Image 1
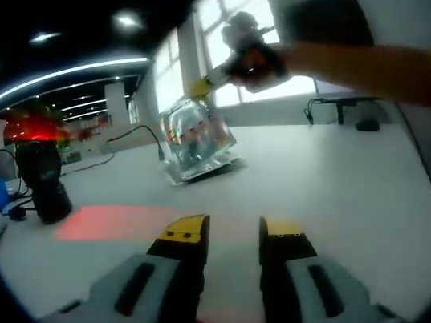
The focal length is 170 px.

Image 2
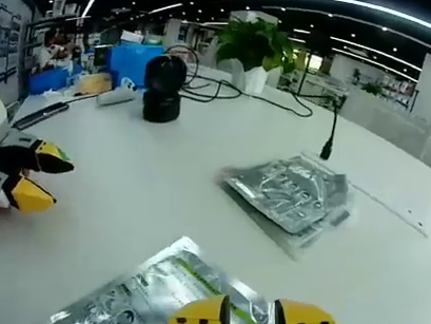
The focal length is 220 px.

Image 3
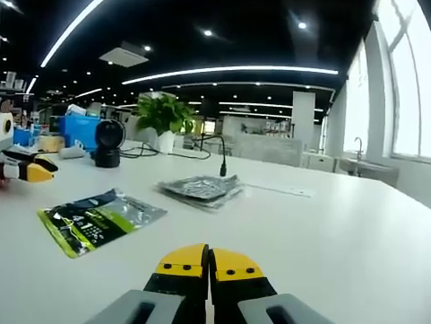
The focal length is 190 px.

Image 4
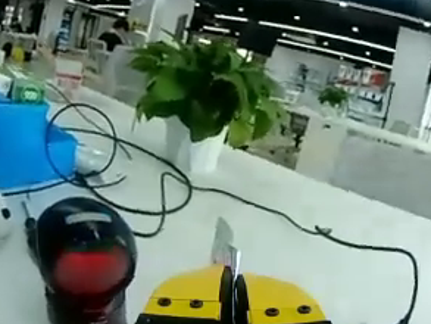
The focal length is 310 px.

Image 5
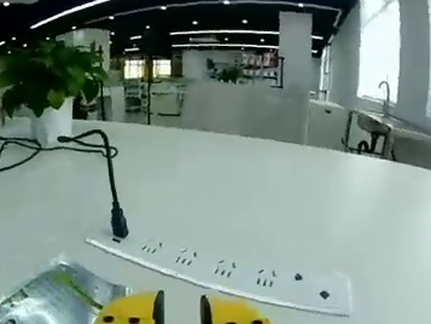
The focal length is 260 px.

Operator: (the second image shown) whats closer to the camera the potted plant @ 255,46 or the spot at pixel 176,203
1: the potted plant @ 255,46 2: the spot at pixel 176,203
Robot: 2
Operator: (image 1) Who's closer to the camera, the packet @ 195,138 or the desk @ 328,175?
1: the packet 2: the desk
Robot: 2
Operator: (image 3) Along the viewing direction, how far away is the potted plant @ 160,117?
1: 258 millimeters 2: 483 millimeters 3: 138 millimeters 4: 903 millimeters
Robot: 4
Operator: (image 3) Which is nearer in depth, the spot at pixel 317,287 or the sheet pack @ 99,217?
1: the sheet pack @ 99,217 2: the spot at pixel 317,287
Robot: 2
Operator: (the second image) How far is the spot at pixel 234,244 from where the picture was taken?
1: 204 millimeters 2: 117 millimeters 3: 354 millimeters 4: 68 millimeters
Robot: 1
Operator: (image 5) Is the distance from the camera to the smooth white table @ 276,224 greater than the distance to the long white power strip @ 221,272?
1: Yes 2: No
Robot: 1
